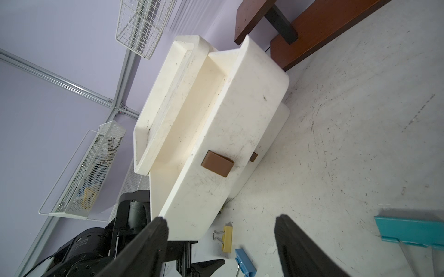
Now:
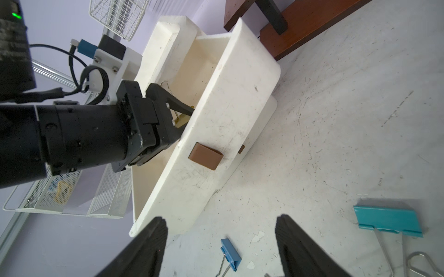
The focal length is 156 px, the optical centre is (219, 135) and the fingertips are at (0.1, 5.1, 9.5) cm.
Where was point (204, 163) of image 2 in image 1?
[216, 170]
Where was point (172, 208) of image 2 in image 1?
[186, 214]
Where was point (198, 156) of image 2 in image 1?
[210, 163]
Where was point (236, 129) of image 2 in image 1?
[246, 137]
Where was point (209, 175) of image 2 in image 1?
[221, 182]
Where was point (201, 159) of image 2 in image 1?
[212, 166]
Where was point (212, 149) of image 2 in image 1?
[223, 156]
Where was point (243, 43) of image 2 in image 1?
[251, 57]
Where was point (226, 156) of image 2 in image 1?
[237, 163]
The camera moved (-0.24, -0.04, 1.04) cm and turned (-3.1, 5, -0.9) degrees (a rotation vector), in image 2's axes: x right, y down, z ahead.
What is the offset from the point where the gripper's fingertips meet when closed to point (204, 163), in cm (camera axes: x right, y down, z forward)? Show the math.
Same point in image 1: (216, 170)
Lens distortion: small
Corrected for the turn = (216, 170) rotated by (3.1, -5, 0.9) degrees = (202, 161)
Disparity in x = 202 - 204 = -2 px, too small to triangulate
Depth by eye: about 17.5 cm
Right of the camera: about -1.7 cm
Down from the camera: about 2.9 cm
From the fingertips = (right, down, depth) - fingertips = (-1.7, 2.9, 17.5) - (0.1, 5.1, 9.5) = (-1.8, -2.2, 8.0) cm
Between the fingers? no
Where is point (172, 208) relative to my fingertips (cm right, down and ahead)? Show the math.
Same point in image 1: (186, 214)
Lens distortion: small
Corrected for the turn = (186, 214) rotated by (3.1, -5, 0.9) degrees = (171, 205)
Disparity in y = 205 - 208 = -3 px, too small to triangulate
Depth by eye: about 19.5 cm
Right of the camera: about -5.8 cm
Down from the camera: about 8.5 cm
From the fingertips = (right, down, depth) - fingertips = (-5.8, 8.5, 19.5) - (0.1, 5.1, 9.5) = (-5.9, 3.4, 10.0) cm
Between the fingers? no
